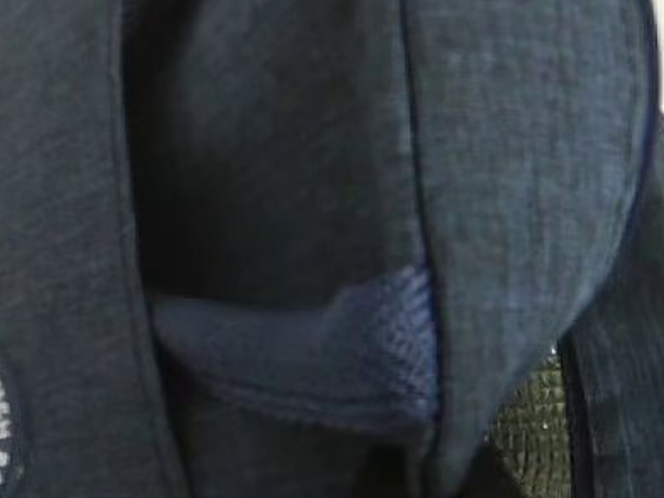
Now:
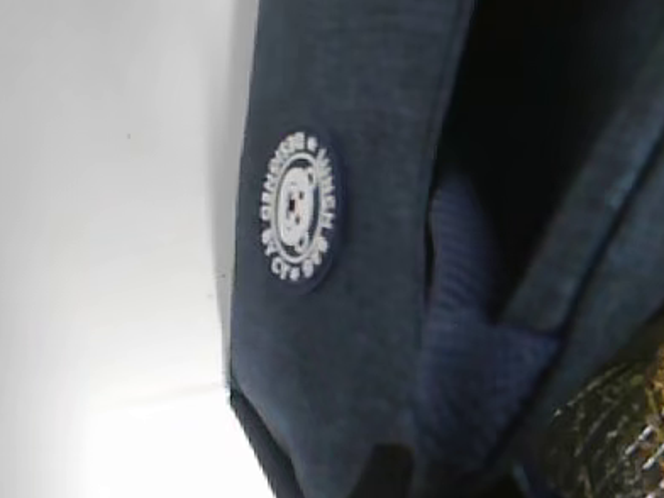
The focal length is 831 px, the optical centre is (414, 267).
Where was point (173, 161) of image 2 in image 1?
out of view
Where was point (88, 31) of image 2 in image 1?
out of view
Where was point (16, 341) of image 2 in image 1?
out of view
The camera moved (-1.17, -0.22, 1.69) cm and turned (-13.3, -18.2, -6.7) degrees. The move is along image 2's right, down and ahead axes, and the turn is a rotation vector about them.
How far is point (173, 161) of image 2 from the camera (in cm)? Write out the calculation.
Match in image 1: out of view, so can't triangulate
Depth by eye ≈ 23.8 cm
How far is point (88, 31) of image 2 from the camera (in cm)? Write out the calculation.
Match in image 1: out of view, so can't triangulate
Depth by eye ≈ 23.0 cm
